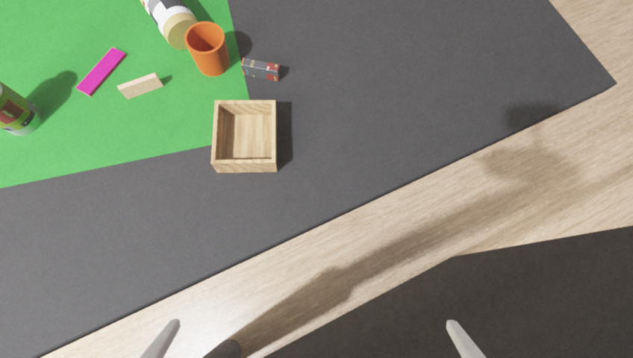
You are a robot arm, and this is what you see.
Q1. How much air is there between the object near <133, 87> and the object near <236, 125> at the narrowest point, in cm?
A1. 9.4 cm

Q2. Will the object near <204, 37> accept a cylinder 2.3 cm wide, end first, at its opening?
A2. yes

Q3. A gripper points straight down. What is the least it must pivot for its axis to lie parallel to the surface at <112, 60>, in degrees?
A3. 89 degrees

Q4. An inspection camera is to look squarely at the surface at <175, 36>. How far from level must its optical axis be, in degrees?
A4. 0 degrees

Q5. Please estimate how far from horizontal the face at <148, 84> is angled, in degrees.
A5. 90 degrees

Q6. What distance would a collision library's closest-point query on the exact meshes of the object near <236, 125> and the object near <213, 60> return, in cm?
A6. 6.1 cm

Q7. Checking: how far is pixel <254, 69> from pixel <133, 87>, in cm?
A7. 16.8 cm

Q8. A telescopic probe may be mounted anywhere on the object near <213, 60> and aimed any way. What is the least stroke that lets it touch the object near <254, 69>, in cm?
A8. 2.3 cm

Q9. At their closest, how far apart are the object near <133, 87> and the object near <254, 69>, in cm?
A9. 11.5 cm

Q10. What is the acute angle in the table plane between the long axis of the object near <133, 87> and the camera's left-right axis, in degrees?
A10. 26 degrees

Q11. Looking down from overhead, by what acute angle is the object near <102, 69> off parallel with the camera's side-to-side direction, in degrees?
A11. 62 degrees

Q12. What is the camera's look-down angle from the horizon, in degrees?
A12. 72 degrees

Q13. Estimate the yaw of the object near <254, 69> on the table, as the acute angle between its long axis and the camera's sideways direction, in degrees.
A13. 10 degrees

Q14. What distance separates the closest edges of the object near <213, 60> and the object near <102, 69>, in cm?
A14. 10.4 cm

